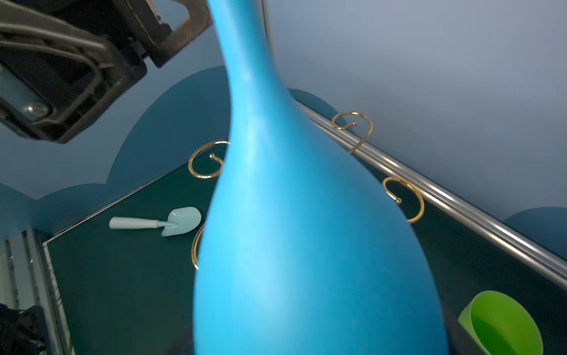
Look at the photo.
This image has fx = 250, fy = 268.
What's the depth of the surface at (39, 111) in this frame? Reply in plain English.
The camera is separated from the surface at (39, 111) by 165 mm.
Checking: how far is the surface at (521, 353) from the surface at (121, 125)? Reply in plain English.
The actual distance between the surface at (521, 353) and the surface at (121, 125) is close to 900 mm.
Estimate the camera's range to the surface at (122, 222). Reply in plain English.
The surface at (122, 222) is at a depth of 666 mm.
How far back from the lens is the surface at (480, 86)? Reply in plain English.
The distance from the camera to the surface at (480, 86) is 408 mm.
